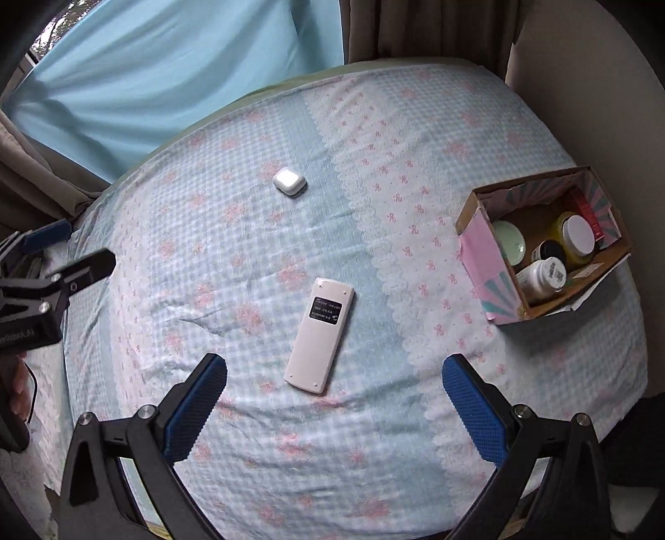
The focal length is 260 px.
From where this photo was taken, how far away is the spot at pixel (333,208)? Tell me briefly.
The depth is 40.1 centimeters.

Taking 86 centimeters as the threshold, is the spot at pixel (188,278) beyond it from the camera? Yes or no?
No.

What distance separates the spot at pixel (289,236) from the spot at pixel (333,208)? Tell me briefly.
About 8.5 centimeters, straight-line.

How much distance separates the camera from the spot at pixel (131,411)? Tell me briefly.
It's 36.0 centimeters away.

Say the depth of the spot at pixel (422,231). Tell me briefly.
I'd say 36.6 centimeters.

